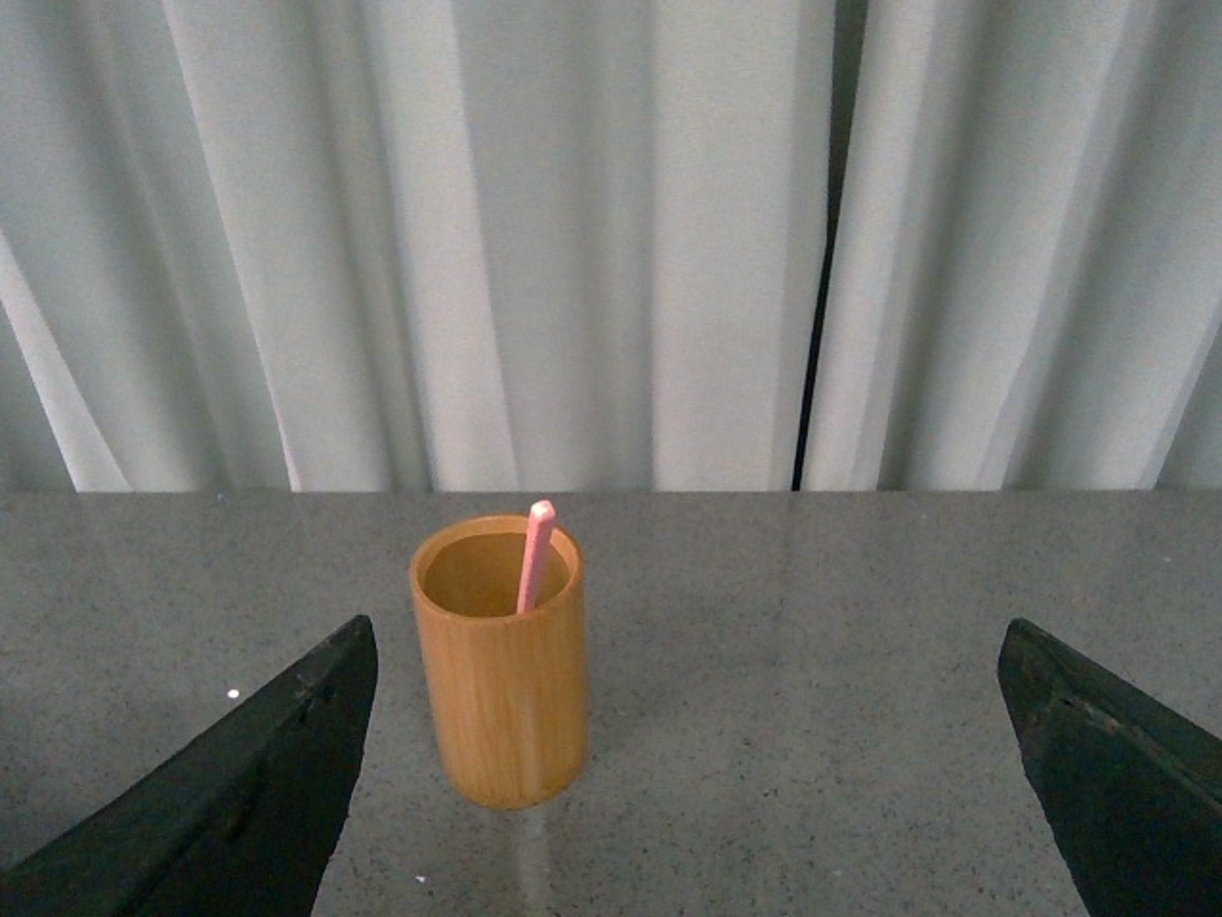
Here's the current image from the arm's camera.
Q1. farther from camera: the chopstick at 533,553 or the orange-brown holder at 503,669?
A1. Of the chopstick at 533,553 and the orange-brown holder at 503,669, the more distant from the viewpoint is the orange-brown holder.

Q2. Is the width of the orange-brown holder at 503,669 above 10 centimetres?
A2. no

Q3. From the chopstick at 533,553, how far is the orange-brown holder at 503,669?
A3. The orange-brown holder at 503,669 lies at a distance from the chopstick at 533,553 of about 8.2 centimetres.

